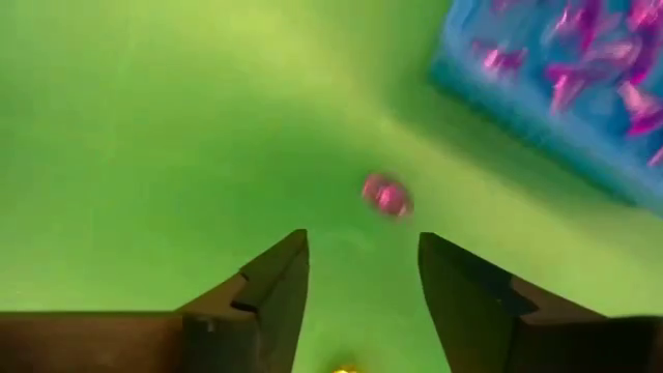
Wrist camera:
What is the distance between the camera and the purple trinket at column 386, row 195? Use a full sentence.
The camera is separated from the purple trinket at column 386, row 195 by 5.2 inches.

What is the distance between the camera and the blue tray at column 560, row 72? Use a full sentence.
The camera is separated from the blue tray at column 560, row 72 by 4.9 inches.

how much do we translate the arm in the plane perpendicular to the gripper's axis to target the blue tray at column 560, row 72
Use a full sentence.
Along its own axes, the gripper should go toward the blue tray at column 560, row 72 by 2.9 inches right and 2.1 inches up.

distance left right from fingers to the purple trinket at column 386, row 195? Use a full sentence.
With respect to the gripper tips, the lateral displacement of the purple trinket at column 386, row 195 is 0.4 inches right.

